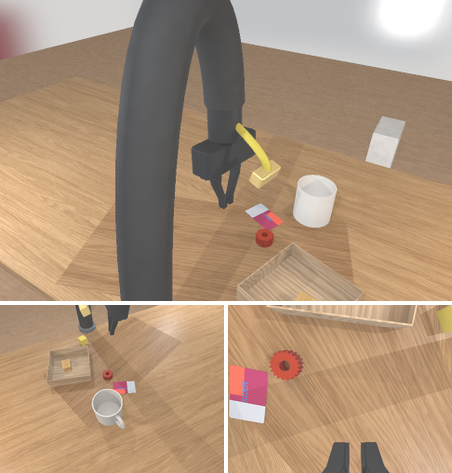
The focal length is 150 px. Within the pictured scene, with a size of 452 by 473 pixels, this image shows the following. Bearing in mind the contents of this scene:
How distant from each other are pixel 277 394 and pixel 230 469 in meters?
0.17

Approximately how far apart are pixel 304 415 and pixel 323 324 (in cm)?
14.3

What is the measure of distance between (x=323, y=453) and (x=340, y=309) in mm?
232

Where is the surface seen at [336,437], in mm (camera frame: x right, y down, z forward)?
(-6, 82, 267)

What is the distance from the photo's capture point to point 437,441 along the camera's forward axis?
0.26 metres

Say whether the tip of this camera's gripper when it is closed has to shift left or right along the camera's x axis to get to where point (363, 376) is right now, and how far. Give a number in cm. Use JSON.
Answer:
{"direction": "right", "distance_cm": 2.5}

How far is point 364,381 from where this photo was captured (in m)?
0.24

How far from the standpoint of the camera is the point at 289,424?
26.3 centimetres

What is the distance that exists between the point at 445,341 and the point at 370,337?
0.366 ft

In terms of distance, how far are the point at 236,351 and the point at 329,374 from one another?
135 millimetres

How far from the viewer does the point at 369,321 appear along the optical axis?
18.3 centimetres

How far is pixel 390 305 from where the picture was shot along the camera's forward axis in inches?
7.97

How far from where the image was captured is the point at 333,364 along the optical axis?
0.758 ft

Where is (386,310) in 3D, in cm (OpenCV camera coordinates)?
(6.3, -10.5, 20.4)

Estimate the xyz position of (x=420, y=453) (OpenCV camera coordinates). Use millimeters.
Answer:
(147, 117, 271)

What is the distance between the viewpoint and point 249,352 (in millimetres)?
231

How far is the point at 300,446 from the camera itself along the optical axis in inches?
10.78

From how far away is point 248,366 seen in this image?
0.778 ft

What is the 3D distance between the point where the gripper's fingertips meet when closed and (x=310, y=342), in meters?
0.17

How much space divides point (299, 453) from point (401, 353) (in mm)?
239
